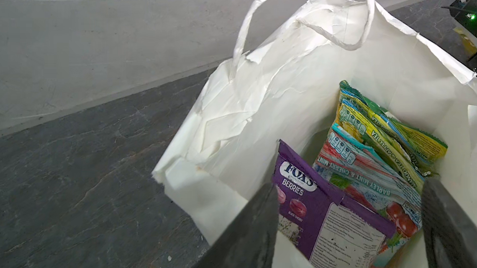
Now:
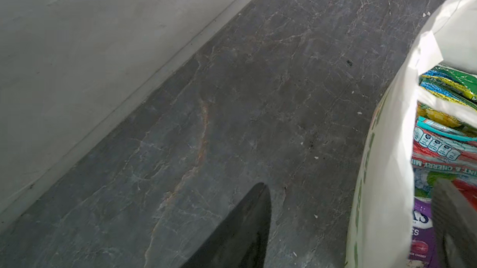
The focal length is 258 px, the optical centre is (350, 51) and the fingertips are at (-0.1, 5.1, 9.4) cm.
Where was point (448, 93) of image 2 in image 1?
[357, 110]
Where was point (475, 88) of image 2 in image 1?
[374, 110]
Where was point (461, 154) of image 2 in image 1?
[356, 158]
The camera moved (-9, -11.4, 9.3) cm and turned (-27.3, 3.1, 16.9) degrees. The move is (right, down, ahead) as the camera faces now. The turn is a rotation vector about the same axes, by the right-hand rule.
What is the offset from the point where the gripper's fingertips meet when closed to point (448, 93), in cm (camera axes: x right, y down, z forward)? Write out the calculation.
Match in image 1: (357, 110)
Lens distortion: small
Without the rotation = (357, 110) rotated by (27.3, -3.1, -16.9) degrees = (341, -16)
Parallax in y = -16 − 93 = -109 px
Pixels from centre = -16 − 51 = -67 px
Depth = (focal length × move down − pixels from centre × move ahead) / parallax = (258 × (-11.4) − (-67) × 9.3) / (-109) = (-2941.2 − (-623.1)) / (-109) = -2318.1 / (-109) = 21.3 cm
Right of the camera ≈ 8.1 cm
Down from the camera ≈ 3.3 cm
Offset = (right, down, depth) − fingertips = (8.1, 3.3, 21.3) − (-0.1, 5.1, 9.4) = (8.2, -1.8, 11.9) cm
Between the fingers? no
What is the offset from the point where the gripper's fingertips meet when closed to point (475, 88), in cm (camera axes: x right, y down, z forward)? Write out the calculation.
Match in image 1: (374, 110)
Lens distortion: small
Without the rotation = (374, 110) rotated by (27.3, -3.1, -16.9) degrees = (358, -21)
Parallax in x = 358 − 475 = -117 px
Pixels from centre = 358 − 350 = 8 px
Depth = (focal length × move right − pixels from centre × move ahead) / parallax = (258 × (-9) − 8 × 9.3) / (-117) = (-2322 − 74.4) / (-117) = -2396.4 / (-117) = 20.5 cm
Right of the camera ≈ 9.9 cm
Down from the camera ≈ 2.7 cm
Offset = (right, down, depth) − fingertips = (9.9, 2.7, 20.5) − (-0.1, 5.1, 9.4) = (10.0, -2.4, 11.1) cm
Between the fingers? no
